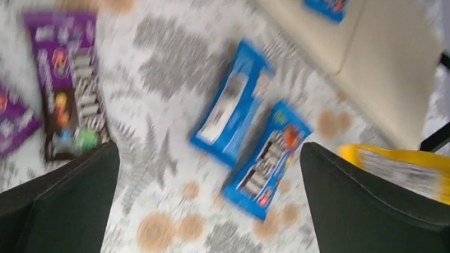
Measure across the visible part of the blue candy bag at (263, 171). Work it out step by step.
Physical size ≈ 13.5 cm
Edge pixels: (242, 208), (298, 115)
Size in pixels = √((298 − 242)² + (208 − 115)²) = 109 px
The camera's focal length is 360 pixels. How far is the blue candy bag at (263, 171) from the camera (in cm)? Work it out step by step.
Distance = focal length × physical size / size in pixels = 360 × 13.5 / 109 = 44.6 cm
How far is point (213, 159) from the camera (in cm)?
40.3
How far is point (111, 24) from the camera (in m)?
0.351
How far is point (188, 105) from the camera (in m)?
0.392
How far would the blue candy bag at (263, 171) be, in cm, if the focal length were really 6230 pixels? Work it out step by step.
Distance = focal length × physical size / size in pixels = 6230 × 13.5 / 109 = 771.6 cm
